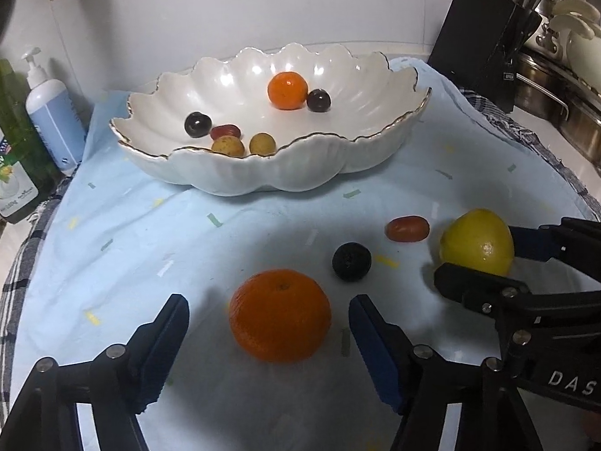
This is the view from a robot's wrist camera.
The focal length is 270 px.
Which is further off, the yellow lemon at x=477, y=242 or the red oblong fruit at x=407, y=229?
Comparing the red oblong fruit at x=407, y=229 and the yellow lemon at x=477, y=242, the more distant object is the red oblong fruit.
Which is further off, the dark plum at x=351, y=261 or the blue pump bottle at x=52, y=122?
Comparing the blue pump bottle at x=52, y=122 and the dark plum at x=351, y=261, the more distant object is the blue pump bottle.
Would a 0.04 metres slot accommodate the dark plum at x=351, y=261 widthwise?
yes
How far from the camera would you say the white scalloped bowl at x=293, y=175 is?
Relative to the camera, the white scalloped bowl at x=293, y=175 sits at a depth of 0.150 metres.
